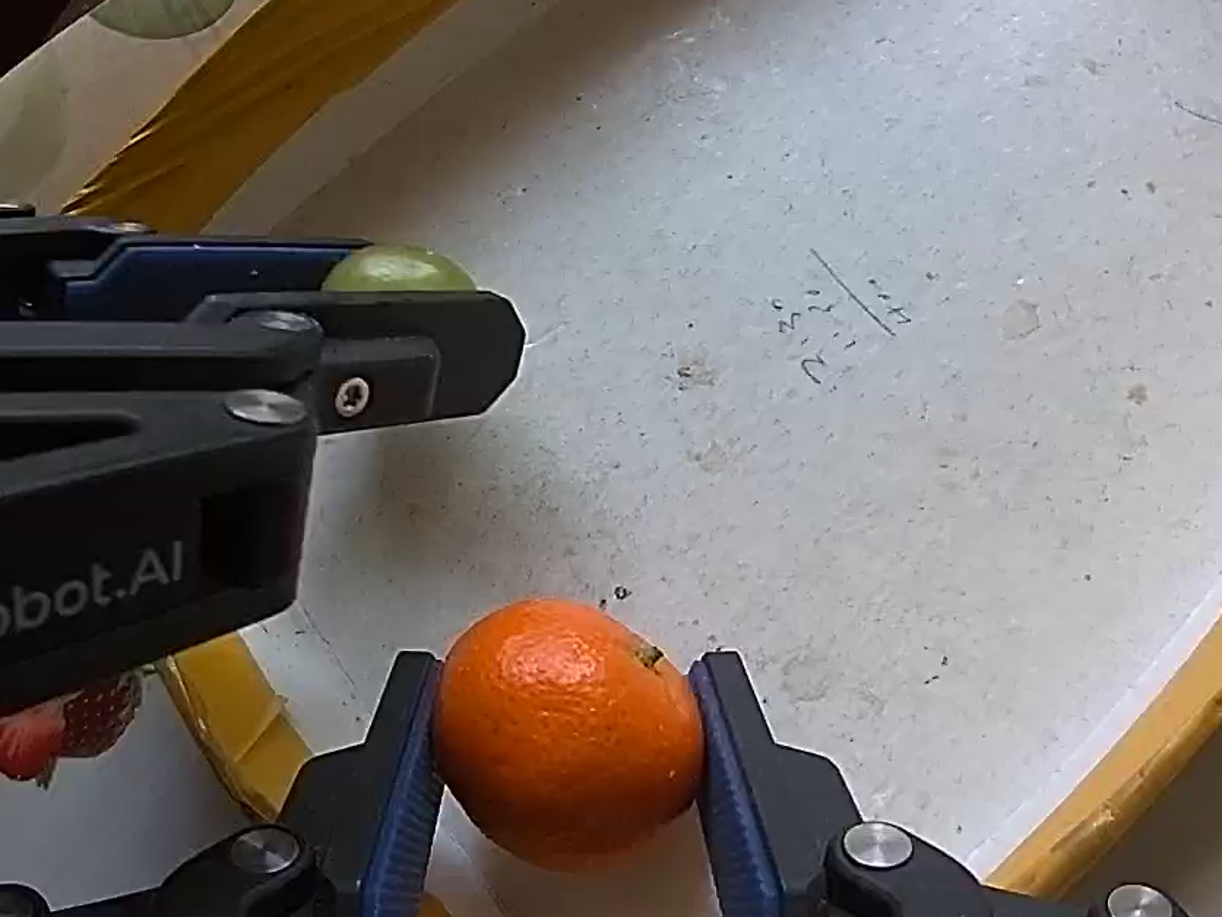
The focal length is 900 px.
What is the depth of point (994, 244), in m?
0.142
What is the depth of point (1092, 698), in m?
0.110
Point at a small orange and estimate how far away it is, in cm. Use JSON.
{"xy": [572, 730], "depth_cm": 9.8}
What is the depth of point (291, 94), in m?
0.168
